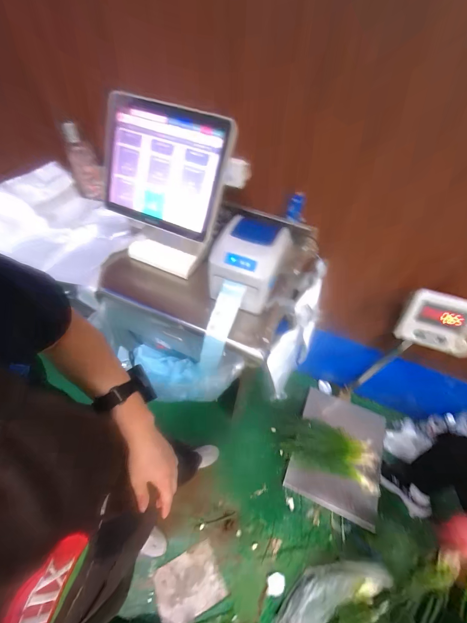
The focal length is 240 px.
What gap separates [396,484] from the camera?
1.019 metres

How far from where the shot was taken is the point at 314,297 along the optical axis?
0.839 meters

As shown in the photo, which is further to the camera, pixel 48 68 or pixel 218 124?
pixel 48 68

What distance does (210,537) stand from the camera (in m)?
0.894

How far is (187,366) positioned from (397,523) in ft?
3.947

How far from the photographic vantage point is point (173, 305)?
91.3 centimetres

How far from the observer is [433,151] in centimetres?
55.2

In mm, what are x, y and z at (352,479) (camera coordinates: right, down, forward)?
(513, 738, 964)

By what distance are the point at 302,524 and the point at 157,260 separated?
1210mm

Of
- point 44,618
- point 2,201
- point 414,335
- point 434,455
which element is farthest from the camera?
point 434,455

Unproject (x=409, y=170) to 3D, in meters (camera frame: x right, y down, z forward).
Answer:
(0.384, -0.297, 0.577)

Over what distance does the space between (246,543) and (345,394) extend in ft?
2.809

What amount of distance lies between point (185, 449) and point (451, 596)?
923 millimetres

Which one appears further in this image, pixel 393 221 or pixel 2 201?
pixel 2 201

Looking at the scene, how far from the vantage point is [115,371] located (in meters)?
0.371

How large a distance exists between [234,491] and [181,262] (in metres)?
1.003

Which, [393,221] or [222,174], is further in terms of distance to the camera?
[222,174]

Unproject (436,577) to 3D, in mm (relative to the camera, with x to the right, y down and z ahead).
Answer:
(465, 614, 483)

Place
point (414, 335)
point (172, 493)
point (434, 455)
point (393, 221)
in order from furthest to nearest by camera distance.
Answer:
1. point (434, 455)
2. point (414, 335)
3. point (393, 221)
4. point (172, 493)

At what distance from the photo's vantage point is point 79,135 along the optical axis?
0.882 metres

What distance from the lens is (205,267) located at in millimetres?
784

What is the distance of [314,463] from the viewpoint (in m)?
0.989

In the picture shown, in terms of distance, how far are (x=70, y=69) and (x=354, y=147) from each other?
737mm
